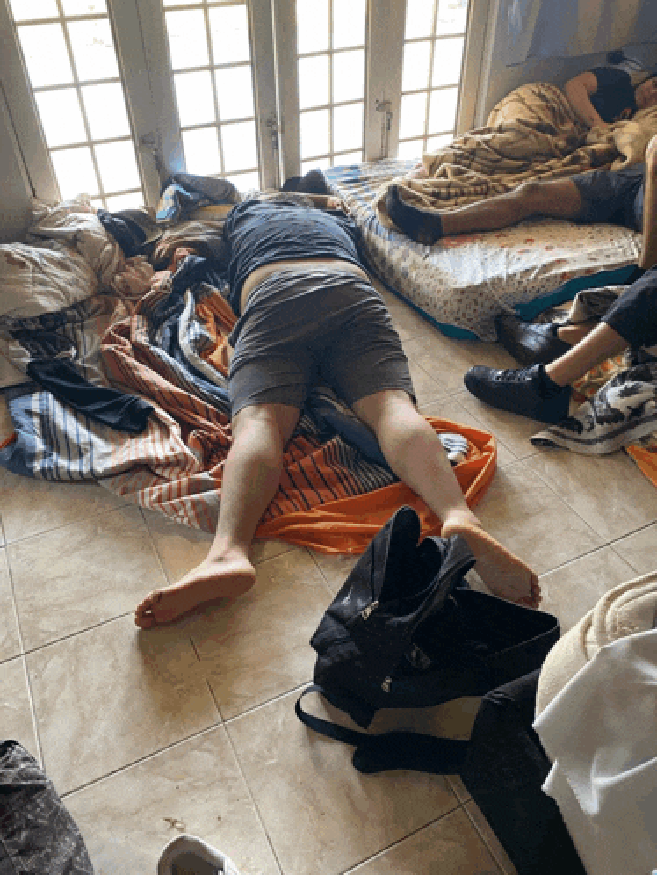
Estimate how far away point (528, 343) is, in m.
1.906
